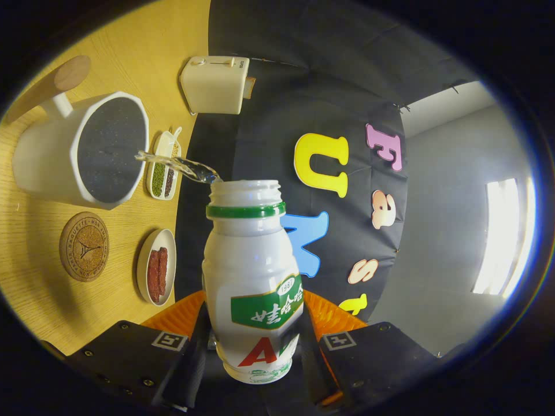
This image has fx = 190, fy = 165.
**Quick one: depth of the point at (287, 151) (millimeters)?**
It's 671 mm away.

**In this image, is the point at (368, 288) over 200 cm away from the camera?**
No

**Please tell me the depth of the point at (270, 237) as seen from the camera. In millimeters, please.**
It's roughly 84 mm from the lens.

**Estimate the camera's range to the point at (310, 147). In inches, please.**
Depth: 27.2 in.

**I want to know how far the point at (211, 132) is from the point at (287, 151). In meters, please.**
Looks like 0.287 m.

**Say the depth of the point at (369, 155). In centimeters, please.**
The point at (369, 155) sits about 75.9 cm away.

